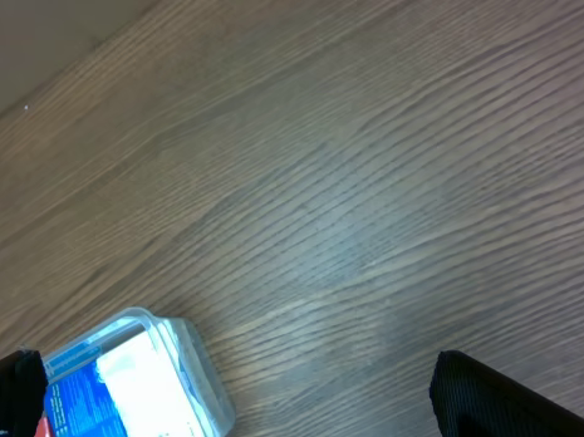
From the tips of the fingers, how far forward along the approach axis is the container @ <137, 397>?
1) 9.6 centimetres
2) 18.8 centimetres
2

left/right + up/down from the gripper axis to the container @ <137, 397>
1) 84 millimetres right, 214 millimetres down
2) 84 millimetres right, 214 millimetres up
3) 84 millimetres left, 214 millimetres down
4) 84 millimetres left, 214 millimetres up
3

